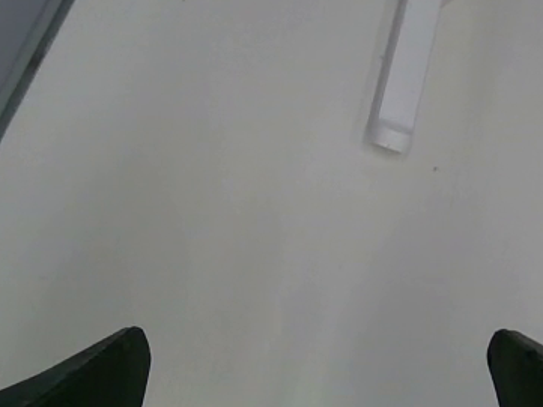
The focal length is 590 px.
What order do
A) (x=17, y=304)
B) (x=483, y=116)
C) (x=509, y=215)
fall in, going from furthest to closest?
(x=483, y=116) → (x=509, y=215) → (x=17, y=304)

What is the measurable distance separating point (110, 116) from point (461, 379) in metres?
0.324

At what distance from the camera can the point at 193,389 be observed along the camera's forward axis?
0.388 meters

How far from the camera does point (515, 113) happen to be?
19.06 inches

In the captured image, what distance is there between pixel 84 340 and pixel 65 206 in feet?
0.322

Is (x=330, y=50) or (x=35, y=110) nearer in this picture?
(x=35, y=110)

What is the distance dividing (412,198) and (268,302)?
138 mm

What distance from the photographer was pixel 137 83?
0.476 meters

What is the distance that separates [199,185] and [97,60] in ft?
0.430

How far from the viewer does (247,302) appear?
0.413m

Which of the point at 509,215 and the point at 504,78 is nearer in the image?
the point at 509,215

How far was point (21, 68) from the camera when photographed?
0.486 m

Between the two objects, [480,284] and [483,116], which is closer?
[480,284]

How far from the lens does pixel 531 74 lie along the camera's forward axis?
1.640ft

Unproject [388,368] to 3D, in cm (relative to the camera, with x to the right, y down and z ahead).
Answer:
(8.2, 11.6, 39.8)

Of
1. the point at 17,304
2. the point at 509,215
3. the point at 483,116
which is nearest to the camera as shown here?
the point at 17,304

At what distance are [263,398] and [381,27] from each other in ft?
1.055

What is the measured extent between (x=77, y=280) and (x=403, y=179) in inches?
9.86

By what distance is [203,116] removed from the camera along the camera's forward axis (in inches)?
18.42

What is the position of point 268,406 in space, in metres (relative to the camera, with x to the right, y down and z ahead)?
(-0.002, 0.137, 0.385)

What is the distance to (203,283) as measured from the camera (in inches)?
16.41

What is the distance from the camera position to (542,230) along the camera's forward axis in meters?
0.444

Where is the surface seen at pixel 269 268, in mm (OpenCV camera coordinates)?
(-1, 47, 423)
